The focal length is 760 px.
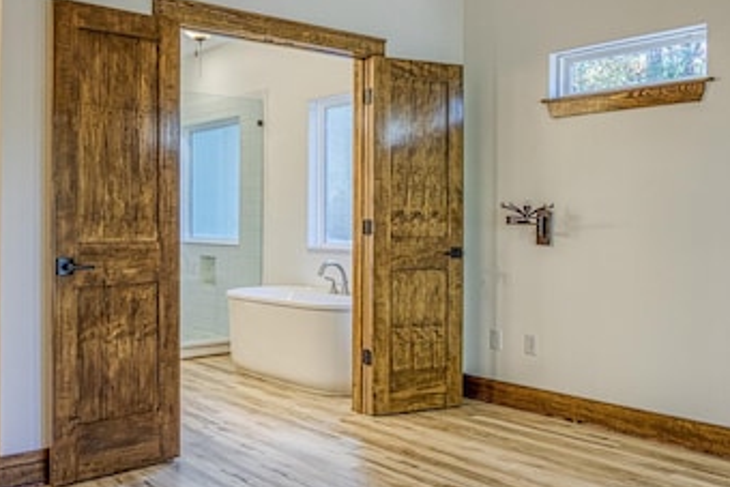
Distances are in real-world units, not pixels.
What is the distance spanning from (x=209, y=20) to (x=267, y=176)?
2965 millimetres

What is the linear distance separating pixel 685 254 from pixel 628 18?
1.35 meters

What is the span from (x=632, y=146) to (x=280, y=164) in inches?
126

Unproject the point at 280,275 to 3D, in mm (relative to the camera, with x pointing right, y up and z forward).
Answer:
(-743, -274, 6567)

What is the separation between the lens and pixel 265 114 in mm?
6731

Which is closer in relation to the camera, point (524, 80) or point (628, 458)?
point (628, 458)

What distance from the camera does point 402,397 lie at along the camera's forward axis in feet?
15.3

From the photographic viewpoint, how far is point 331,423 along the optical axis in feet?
14.6

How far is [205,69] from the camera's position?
7466mm

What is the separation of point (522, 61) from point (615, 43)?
24.0 inches

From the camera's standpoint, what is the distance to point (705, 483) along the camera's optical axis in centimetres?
354

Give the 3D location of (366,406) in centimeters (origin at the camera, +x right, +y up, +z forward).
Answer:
(0, -98, 463)

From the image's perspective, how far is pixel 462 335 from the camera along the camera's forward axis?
504 cm

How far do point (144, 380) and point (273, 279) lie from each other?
3.07m

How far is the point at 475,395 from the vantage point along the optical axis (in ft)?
16.8

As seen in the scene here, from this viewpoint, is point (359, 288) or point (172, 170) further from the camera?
point (359, 288)

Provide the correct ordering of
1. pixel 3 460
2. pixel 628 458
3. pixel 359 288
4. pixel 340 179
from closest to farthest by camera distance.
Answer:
pixel 3 460, pixel 628 458, pixel 359 288, pixel 340 179

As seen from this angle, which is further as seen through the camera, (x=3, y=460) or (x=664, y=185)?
(x=664, y=185)

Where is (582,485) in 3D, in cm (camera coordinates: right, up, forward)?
(97, -108, 347)

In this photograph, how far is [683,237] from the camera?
13.3 feet

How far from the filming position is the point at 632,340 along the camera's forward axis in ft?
14.1

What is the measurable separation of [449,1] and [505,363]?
7.95ft

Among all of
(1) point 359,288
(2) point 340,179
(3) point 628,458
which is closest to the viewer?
(3) point 628,458
